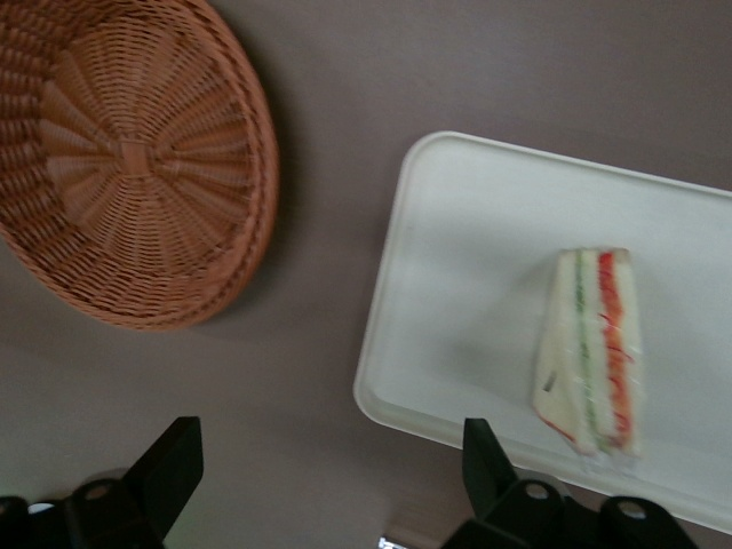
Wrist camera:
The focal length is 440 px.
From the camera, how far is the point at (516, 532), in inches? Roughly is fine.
3 in
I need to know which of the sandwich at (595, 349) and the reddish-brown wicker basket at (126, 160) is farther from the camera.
The reddish-brown wicker basket
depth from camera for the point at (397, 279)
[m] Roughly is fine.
0.38 m
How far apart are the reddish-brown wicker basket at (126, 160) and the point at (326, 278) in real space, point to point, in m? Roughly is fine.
0.21 m
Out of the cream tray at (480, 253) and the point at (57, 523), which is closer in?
The point at (57, 523)
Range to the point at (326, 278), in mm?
396 mm
